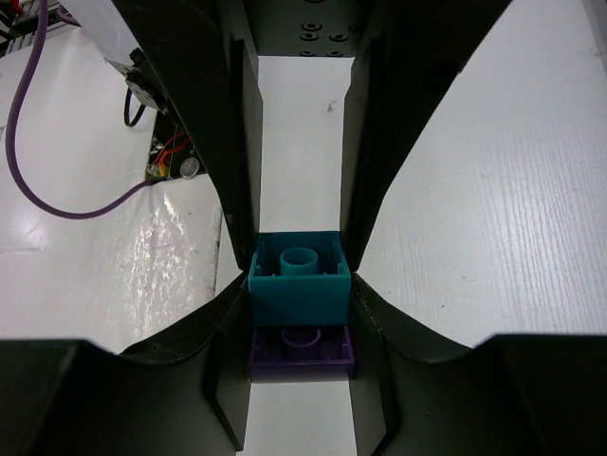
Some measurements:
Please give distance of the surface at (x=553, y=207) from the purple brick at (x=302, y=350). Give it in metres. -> 0.319 m
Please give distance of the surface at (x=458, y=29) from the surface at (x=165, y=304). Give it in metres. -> 0.431 m
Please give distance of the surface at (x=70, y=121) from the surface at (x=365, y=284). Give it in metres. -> 0.690 m
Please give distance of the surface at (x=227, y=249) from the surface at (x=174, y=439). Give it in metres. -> 0.382 m
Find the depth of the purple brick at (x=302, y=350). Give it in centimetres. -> 11.7 cm
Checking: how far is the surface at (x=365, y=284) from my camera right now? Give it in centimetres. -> 12.5 cm
